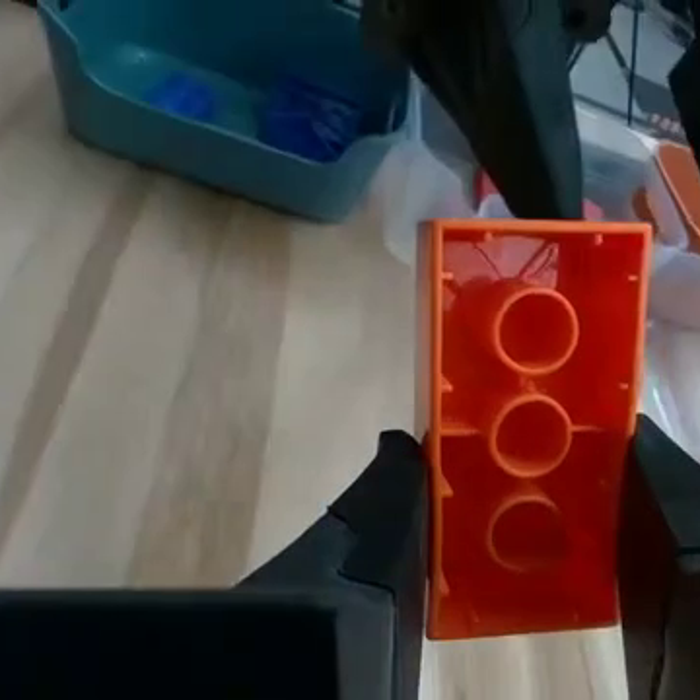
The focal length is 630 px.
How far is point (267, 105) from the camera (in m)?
0.426
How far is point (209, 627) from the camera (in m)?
0.035
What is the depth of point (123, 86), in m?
0.412
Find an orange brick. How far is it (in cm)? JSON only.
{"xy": [527, 452], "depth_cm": 9.0}
